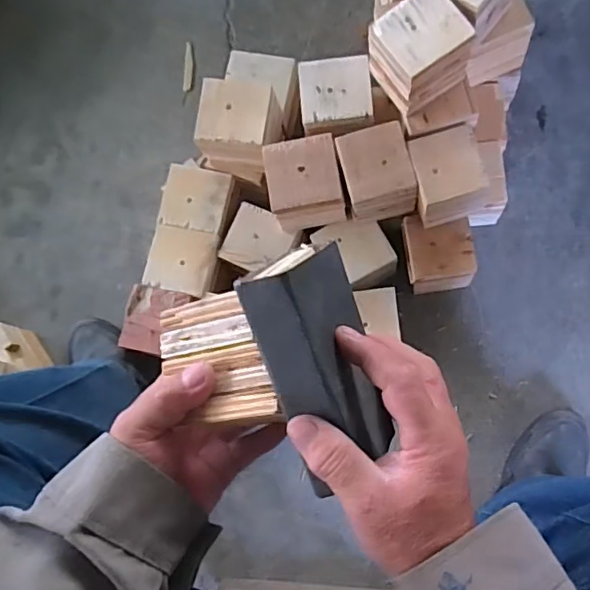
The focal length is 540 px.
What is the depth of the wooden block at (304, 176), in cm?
71.4
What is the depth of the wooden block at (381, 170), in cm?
70.6
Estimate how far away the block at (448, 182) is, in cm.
69.2
